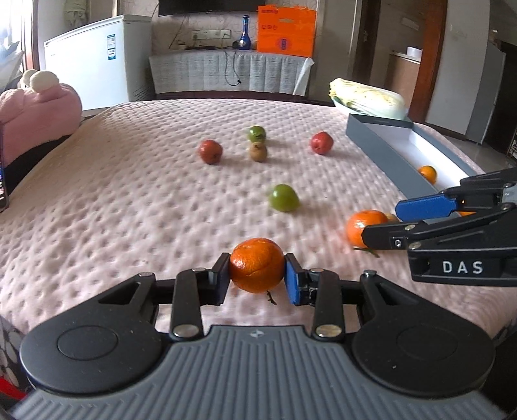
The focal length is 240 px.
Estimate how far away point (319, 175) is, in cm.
30.5
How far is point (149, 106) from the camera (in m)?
0.507
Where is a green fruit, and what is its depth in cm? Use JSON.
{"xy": [257, 133], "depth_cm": 34.8}
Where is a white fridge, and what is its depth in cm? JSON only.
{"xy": [97, 58], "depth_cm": 123.1}
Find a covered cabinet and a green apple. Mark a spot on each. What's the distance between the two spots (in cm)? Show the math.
Covered cabinet: pixel (226, 73), depth ≈ 160.4 cm
Green apple: pixel (283, 198), depth ≈ 23.4 cm
Gap in the image plane ≈ 99.6 cm
Depth gap = 160.4 − 23.4 = 137.0 cm
Straight-line distance = √(gap in the image plane² + depth gap²) = √(99.6² + 137.0²) = 169.4 cm
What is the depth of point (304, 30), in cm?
137.3
